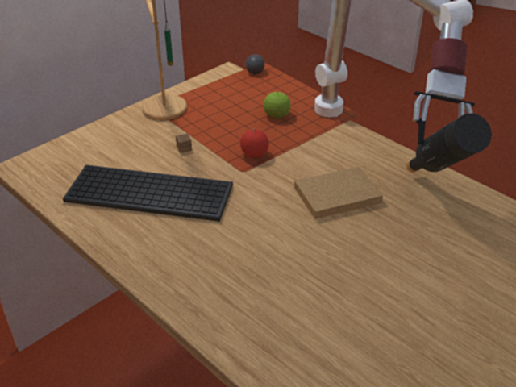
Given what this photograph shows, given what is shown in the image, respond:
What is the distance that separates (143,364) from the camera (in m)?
2.211

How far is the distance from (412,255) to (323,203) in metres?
0.221

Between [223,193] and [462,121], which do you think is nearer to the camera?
[462,121]

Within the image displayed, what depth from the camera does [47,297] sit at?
2.230 metres

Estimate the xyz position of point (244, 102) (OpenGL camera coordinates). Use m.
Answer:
(-0.036, 0.248, -1.804)

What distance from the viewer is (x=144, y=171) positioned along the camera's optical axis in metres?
1.558

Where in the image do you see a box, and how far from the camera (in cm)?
(337,192), 145.8 cm

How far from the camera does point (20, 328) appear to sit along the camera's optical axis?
7.242ft

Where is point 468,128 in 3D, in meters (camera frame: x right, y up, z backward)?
(0.394, 0.122, -1.235)

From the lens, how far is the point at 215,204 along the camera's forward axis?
1.434 meters

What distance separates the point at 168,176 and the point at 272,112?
354 millimetres

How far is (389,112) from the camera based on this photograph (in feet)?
11.398

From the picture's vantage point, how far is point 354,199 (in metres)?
1.438

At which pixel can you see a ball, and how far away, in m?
(255,64), 1.892 m

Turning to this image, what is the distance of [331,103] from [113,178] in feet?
1.984

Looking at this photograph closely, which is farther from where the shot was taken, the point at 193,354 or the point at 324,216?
the point at 324,216

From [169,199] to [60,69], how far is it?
26.17 inches

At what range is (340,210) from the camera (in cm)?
143.1

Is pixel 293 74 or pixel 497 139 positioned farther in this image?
pixel 293 74
